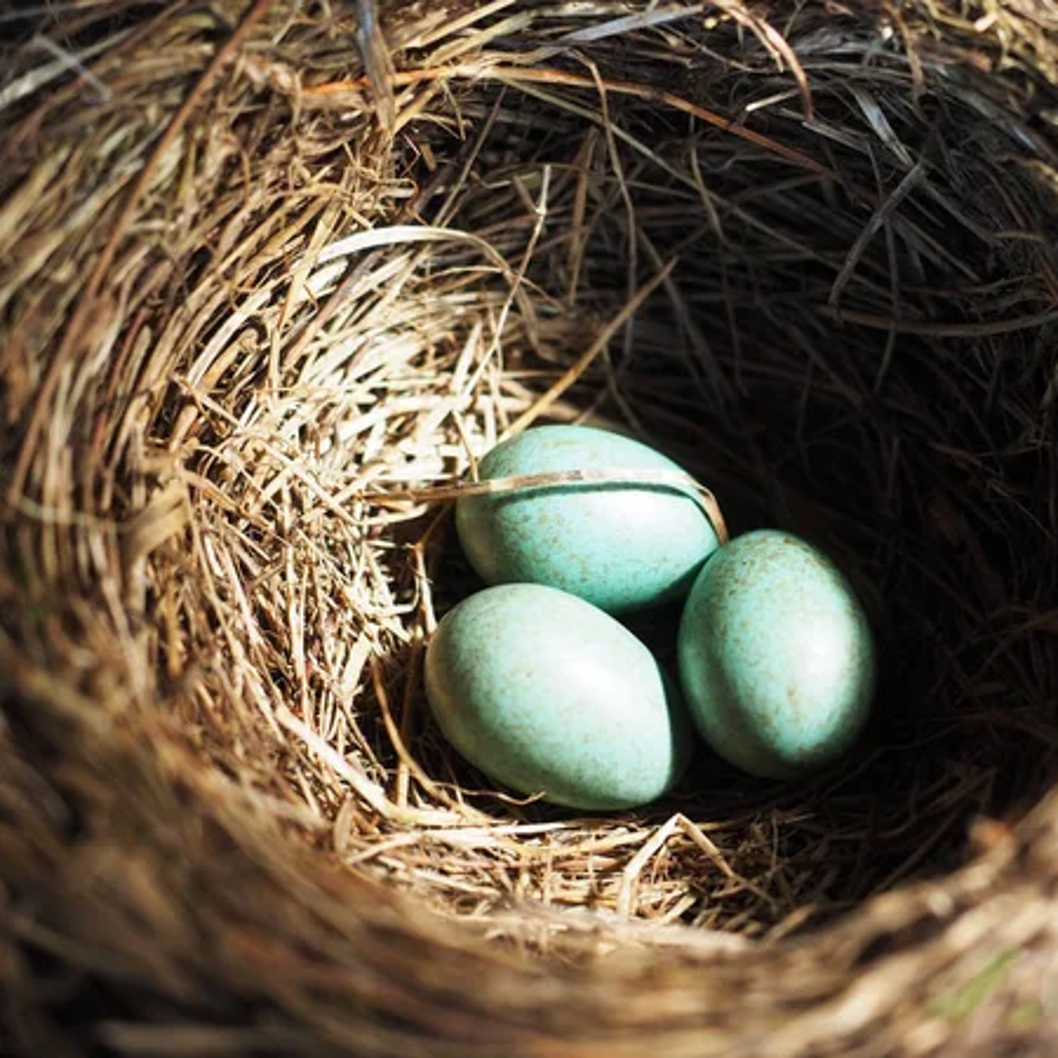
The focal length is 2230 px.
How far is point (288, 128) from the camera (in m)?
0.222
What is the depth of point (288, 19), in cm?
21.4
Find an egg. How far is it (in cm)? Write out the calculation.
Location: (556, 699)
Edges: (438, 628), (680, 774)
Size in the image = √((680 - 438)² + (774 - 628)²) = 283 px
True size ≈ 2.9 cm
Depth = focal length · true size / size in the image = 2230 · 2.9 / 283 = 22.9 cm
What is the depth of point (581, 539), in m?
0.239
